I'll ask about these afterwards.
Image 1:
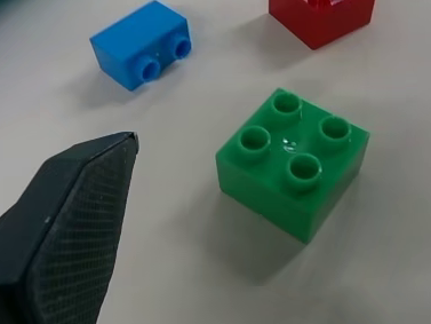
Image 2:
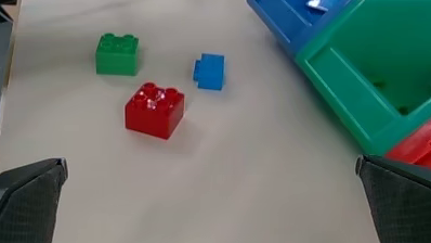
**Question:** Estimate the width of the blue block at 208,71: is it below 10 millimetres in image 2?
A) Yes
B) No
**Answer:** B

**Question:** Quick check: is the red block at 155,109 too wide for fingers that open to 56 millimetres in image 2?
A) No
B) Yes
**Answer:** A

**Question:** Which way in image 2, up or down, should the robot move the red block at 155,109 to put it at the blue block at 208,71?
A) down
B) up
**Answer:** B

